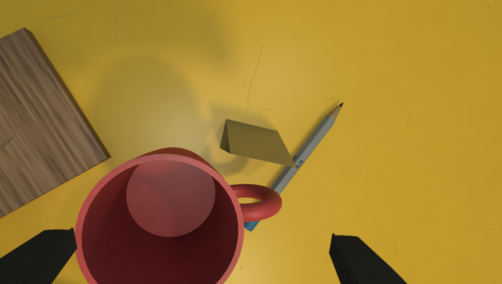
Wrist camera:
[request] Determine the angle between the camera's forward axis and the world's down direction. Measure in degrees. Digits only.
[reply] 12
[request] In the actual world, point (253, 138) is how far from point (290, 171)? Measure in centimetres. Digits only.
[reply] 4.7
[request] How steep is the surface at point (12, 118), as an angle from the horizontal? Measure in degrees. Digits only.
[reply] 0
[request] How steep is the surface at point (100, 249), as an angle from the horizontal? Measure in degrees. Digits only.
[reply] 89
